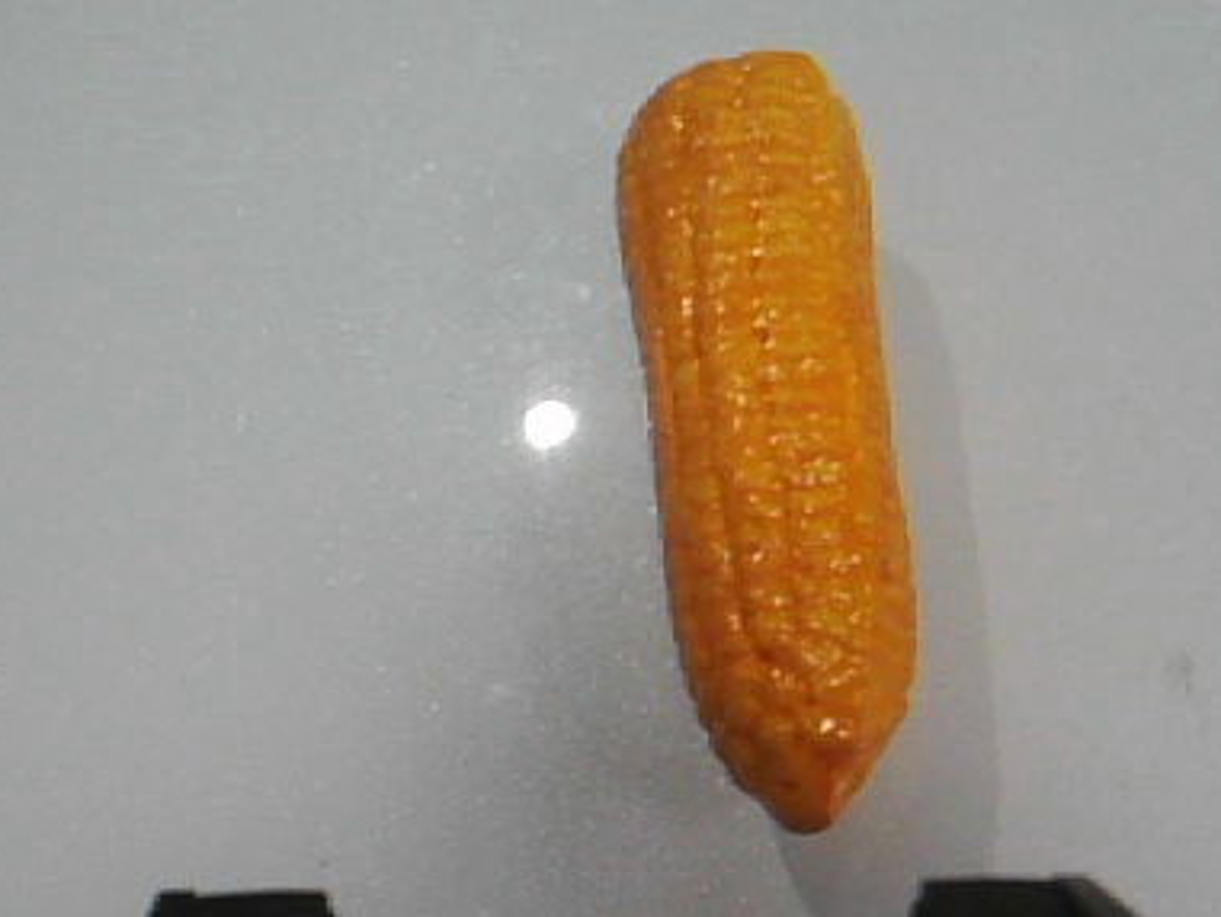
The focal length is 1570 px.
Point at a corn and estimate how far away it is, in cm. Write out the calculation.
Location: (741, 174)
Opposite edges: (726, 58), (815, 829)
Size in pixels = sqrt((815 - 726)**2 + (829 - 58)**2) = 776 px
Physical size ~ 13.3 cm
Depth = focal length * physical size / size in pixels = 1570 * 13.3 / 776 = 26.9 cm
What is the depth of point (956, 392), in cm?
28.6
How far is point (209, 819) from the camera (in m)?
0.29
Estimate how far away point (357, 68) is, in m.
0.35
